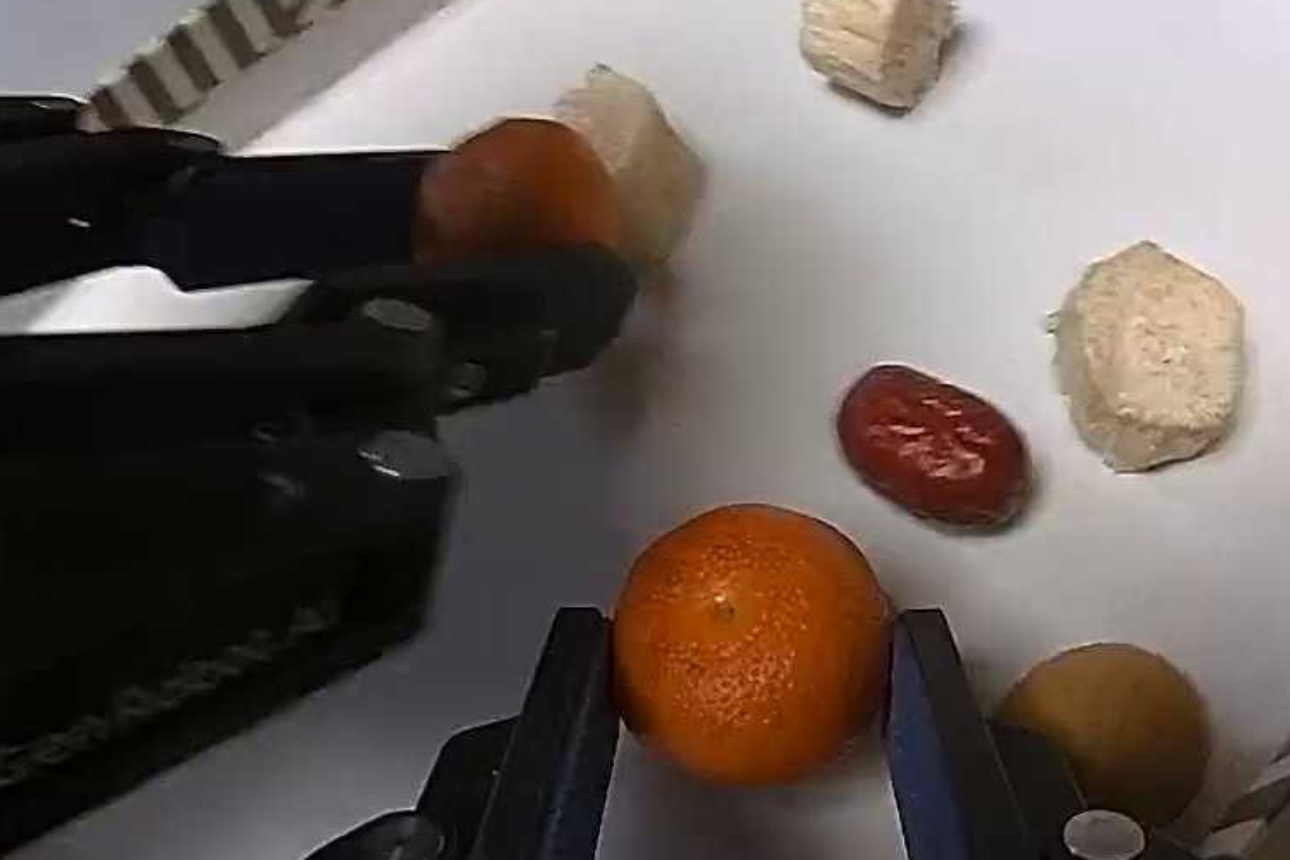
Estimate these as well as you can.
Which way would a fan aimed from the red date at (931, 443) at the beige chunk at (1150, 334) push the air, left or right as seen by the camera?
Right
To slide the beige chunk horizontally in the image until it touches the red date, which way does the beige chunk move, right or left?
Left
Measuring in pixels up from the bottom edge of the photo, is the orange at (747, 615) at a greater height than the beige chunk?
No
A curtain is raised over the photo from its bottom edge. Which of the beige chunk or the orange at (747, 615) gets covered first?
The orange
